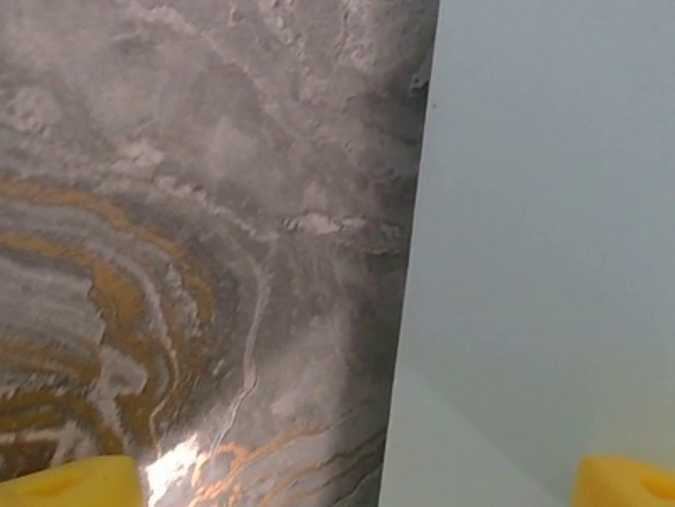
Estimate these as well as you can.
Which is the more faraway one, the spot at (398,63) or the spot at (662,442)?
Answer: The spot at (398,63) is farther.
Depth estimate for the paper box at (642,177), please. Give it in metres.
Answer: It's roughly 0.094 meters from the lens.
What's the straight distance from the spot at (546,435) over to the paper box at (642,177)? Give it in metres.
Answer: Close to 0.040 meters.
distance from the spot at (58,332) to the spot at (662,442)? Give it in metres.
Answer: Roughly 0.083 meters.
